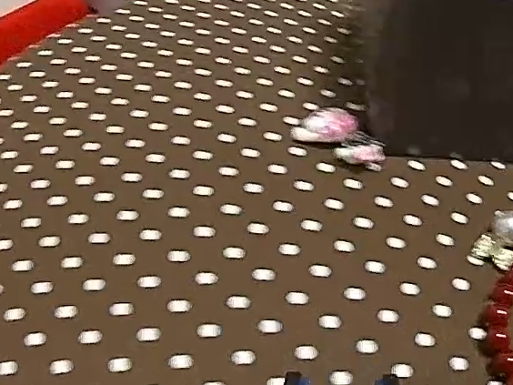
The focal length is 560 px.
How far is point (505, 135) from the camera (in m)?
0.19
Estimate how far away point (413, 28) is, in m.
0.16
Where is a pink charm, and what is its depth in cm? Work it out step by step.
Location: (326, 126)
Endpoints: (297, 126), (357, 126)
Size in pixels = 357 − 297 = 60 px
Real size ≈ 2.1 cm
Distance from the camera = focal length × real size / size in pixels = 560 × 2.1 / 60 = 19.6 cm
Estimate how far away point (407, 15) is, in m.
0.15
